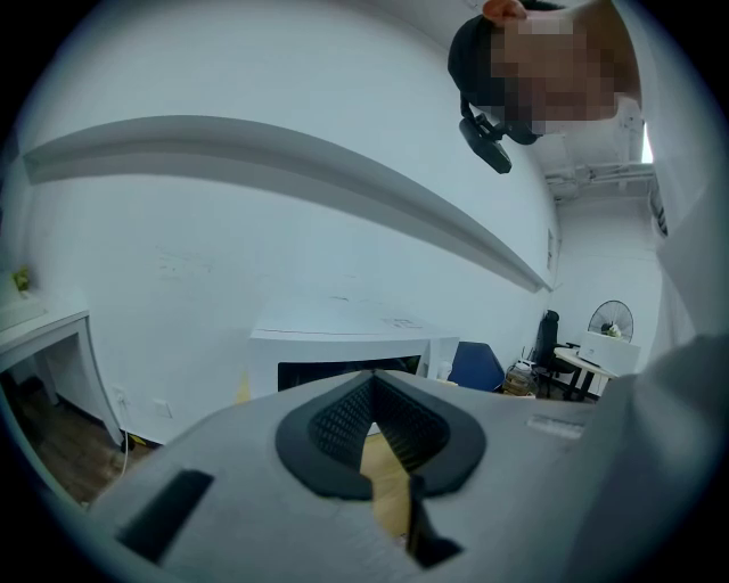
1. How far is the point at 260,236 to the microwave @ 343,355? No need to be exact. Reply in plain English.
Somewhere around 20 in.
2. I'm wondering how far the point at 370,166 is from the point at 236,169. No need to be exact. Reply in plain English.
Around 19 in, point to point.
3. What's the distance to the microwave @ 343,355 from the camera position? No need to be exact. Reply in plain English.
I'd estimate 10 in.
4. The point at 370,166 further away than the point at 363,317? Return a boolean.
True
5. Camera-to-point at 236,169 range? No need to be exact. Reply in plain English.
That's 18 in.
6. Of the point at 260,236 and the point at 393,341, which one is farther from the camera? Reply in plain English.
The point at 260,236 is the more distant one.
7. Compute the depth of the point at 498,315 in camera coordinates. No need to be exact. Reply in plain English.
About 52 in.
